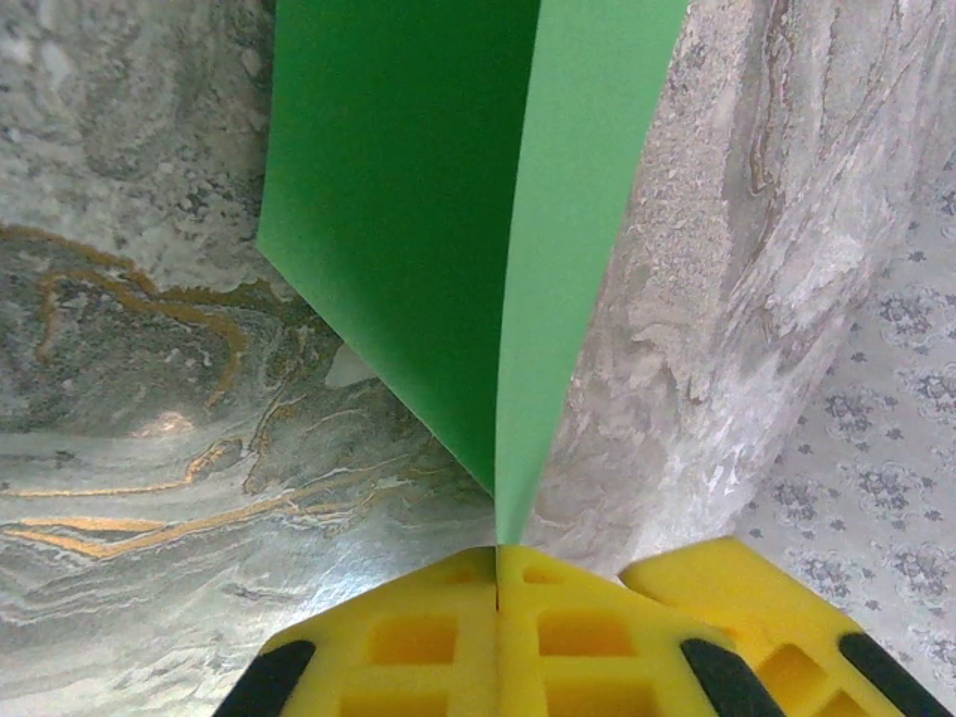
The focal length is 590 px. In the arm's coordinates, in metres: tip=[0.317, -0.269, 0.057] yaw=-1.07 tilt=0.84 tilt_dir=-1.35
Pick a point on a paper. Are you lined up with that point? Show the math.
Paper: pixel (448, 224)
Where the gripper would land if it went straight down: (338, 447)
Offset right in the image: about 0.005 m
Offset up in the image: about 0.054 m
Image right, in the arm's axes = (cos(yaw), sin(yaw)) = (cos(-1.07), sin(-1.07)) = (0.480, -0.877)
Image up, in the arm's axes = (-sin(yaw), cos(yaw)) = (0.877, 0.480)
Move = offset right * image right + offset up * image up = 0.005 * (0.480, -0.877) + 0.054 * (0.877, 0.480) = (0.050, 0.022) m
Goal = tip + move = (0.317, -0.269) + (0.050, 0.022) = (0.367, -0.247) m
Distance to move = sqrt(0.050^2 + 0.022^2) = 0.055 m
Lined up (within 0.02 m)? 0.055 >= 0.02, so no
